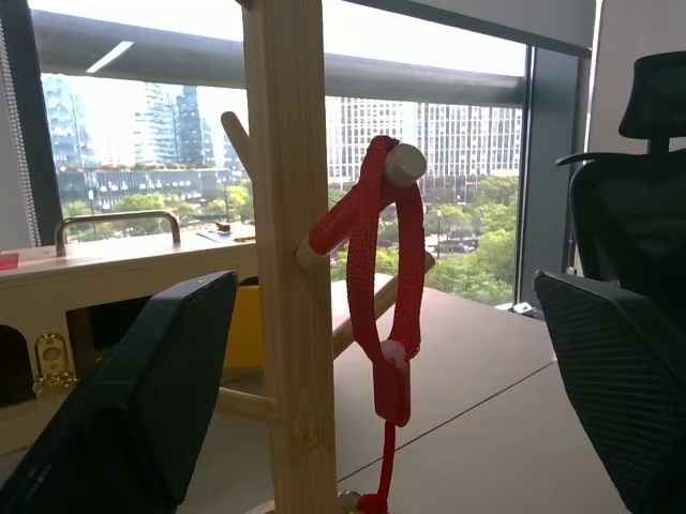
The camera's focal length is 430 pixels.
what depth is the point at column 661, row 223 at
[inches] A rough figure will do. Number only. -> 36
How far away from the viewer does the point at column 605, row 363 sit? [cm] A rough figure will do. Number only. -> 8
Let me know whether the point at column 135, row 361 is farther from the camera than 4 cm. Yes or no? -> yes
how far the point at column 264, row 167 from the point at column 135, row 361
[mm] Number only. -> 105
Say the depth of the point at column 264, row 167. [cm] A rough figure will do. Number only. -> 16
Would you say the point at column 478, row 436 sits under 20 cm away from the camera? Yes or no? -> no
